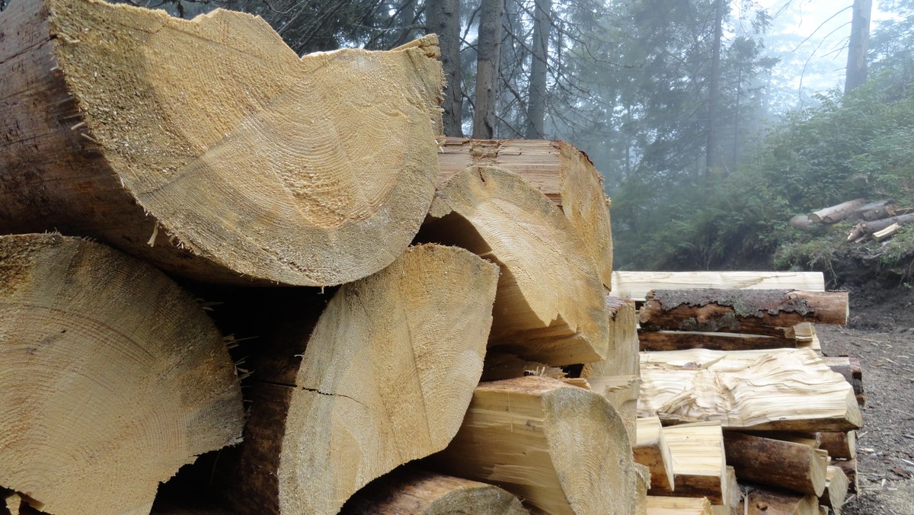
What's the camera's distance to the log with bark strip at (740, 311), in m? approximately 3.649 m
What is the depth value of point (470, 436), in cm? approximately 193.0 cm
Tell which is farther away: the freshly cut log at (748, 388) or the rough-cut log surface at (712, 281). the rough-cut log surface
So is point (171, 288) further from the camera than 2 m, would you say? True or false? false
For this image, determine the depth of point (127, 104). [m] approximately 1.447 m
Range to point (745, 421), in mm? approximately 2930 mm
